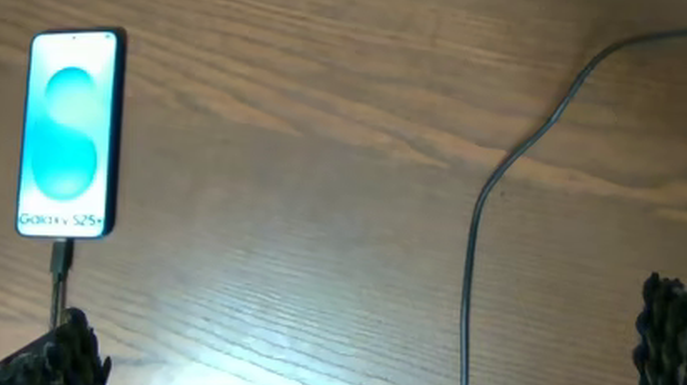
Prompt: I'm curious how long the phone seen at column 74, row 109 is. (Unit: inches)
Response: 6.2 inches

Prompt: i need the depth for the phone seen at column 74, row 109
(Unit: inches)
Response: 16.0 inches

